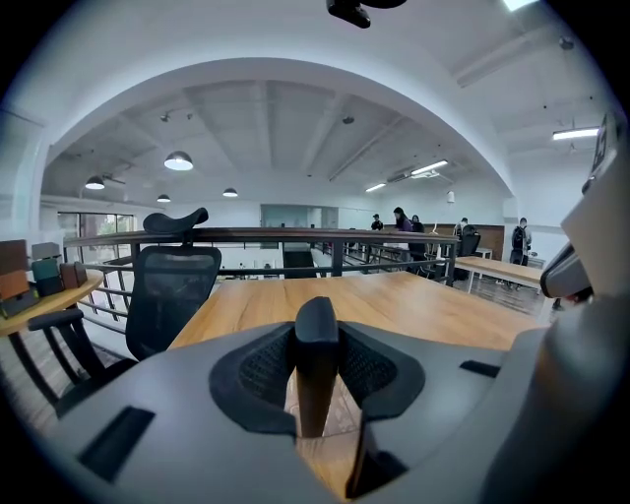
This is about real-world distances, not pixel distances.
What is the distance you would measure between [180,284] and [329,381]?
74.8 cm

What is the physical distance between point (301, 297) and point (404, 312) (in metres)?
0.353

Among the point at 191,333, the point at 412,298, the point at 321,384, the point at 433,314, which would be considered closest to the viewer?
the point at 321,384

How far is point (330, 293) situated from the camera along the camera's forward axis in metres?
0.562

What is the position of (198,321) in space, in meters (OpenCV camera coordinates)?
(-0.322, 0.194, 0.326)

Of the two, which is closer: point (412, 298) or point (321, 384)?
point (321, 384)

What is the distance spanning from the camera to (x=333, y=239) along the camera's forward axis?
86.3 centimetres

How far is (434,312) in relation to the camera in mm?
396

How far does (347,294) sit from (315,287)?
13.9 centimetres

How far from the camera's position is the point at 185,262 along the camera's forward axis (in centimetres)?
56.6

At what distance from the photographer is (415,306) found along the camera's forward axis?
0.447 m

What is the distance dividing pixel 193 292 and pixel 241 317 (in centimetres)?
33.0

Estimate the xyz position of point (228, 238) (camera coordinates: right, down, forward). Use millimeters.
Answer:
(-449, -66, 711)

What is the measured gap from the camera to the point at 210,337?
28.0 centimetres

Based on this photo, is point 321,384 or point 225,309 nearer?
point 321,384

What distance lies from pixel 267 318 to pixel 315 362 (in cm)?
34.3

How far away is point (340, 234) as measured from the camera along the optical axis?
87.0 centimetres

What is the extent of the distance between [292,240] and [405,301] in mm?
610

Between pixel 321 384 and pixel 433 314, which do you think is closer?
pixel 321 384

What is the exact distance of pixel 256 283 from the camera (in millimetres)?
627

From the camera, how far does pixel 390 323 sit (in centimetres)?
37.0

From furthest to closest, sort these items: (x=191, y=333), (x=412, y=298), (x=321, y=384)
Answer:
(x=412, y=298) > (x=191, y=333) > (x=321, y=384)

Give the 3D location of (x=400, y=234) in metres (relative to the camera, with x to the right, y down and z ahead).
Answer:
(0.602, -0.117, 0.967)
